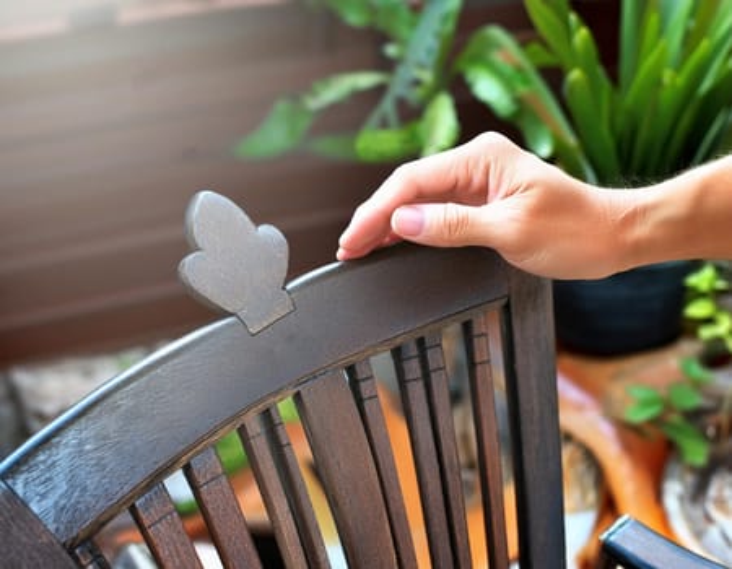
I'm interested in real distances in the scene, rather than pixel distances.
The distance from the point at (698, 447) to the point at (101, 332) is 3ft.
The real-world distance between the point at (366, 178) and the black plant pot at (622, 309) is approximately 2ft.
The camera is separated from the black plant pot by 5ft.
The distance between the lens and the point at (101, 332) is 7ft.
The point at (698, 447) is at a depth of 5ft.
